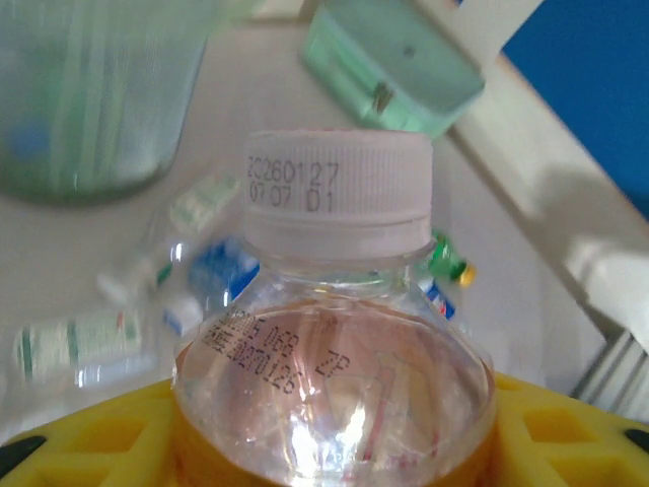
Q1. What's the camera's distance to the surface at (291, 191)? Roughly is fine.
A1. Roughly 0.07 m.

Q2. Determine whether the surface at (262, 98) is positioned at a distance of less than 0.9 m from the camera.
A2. Yes.

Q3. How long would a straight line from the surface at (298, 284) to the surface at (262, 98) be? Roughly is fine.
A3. Roughly 0.54 m.

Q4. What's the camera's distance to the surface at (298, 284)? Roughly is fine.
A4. Roughly 0.07 m.

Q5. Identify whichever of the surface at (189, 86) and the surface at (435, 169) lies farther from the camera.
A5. The surface at (435, 169).

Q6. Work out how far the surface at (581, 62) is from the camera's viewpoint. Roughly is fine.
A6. Roughly 0.59 m.

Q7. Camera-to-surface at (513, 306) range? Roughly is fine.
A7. Roughly 0.56 m.

